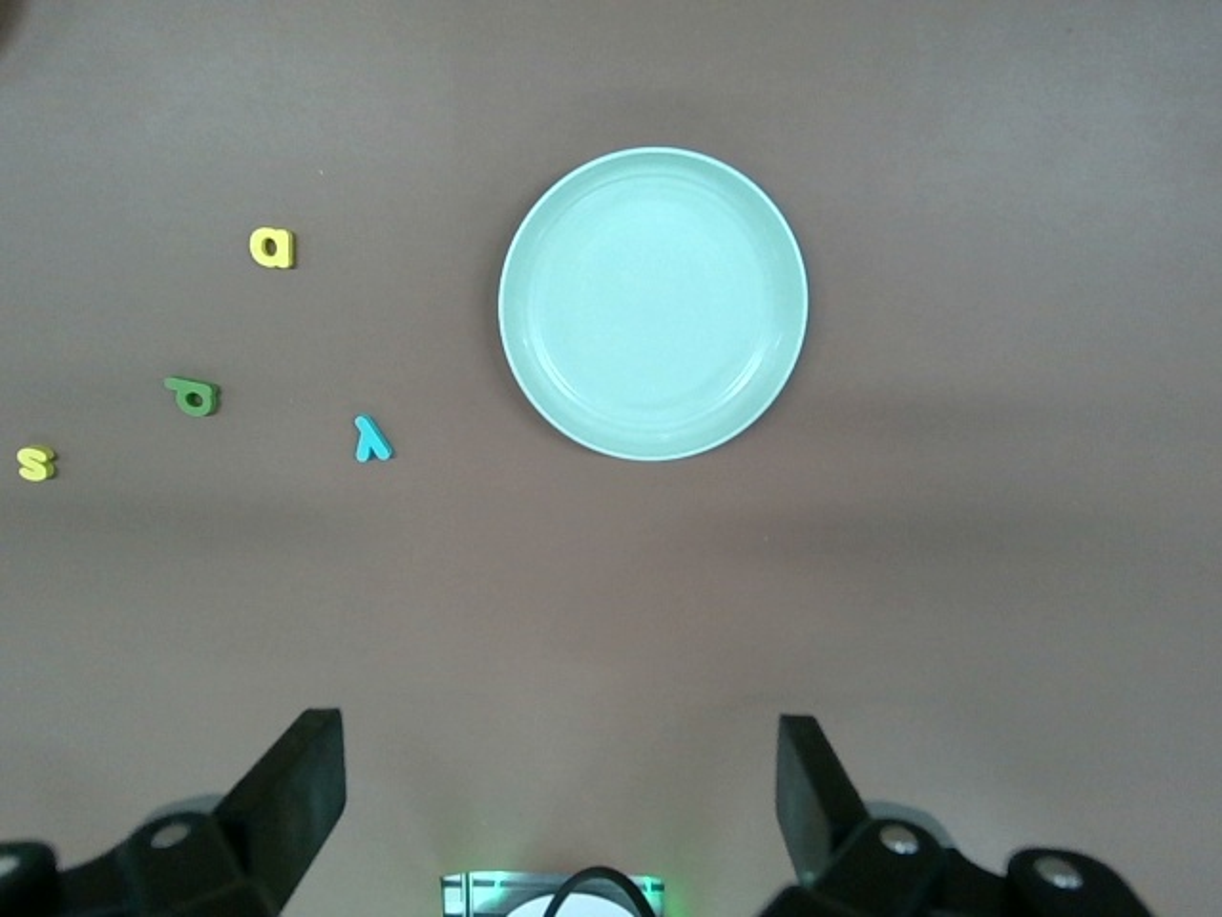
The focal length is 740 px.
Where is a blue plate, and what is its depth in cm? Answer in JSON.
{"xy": [655, 277], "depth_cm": 48.9}
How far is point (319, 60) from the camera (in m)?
0.450
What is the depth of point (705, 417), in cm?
51.1
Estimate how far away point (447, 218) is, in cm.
48.0
